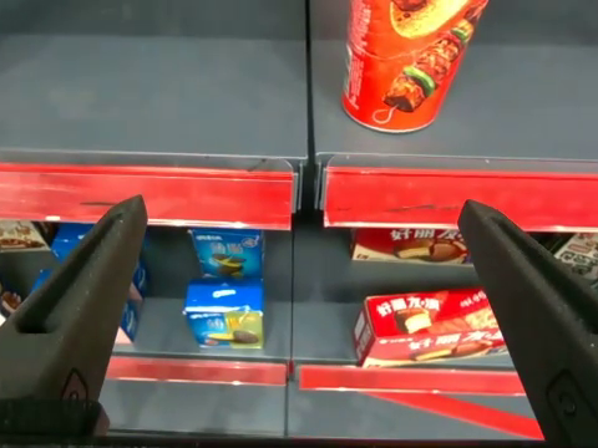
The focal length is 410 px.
Operator: Can you tell how far the spot at pixel (x=265, y=72) is from the camera, in meters?
Robot: approx. 0.300 m
Operator: Which one is farther, camera-wise: the spot at pixel (x=569, y=126) or the spot at pixel (x=564, y=317)?
Robot: the spot at pixel (x=569, y=126)
Operator: How far is the spot at pixel (x=353, y=171) from me, looking through this camera, in meters?
Robot: approx. 0.246 m
Operator: Which is at a greater distance from the camera, the spot at pixel (x=315, y=341) or the spot at pixel (x=410, y=337)?
Robot: the spot at pixel (x=315, y=341)
Operator: Let me know the depth of the spot at pixel (x=10, y=40). Give it in meters.
Robot: approx. 0.325 m
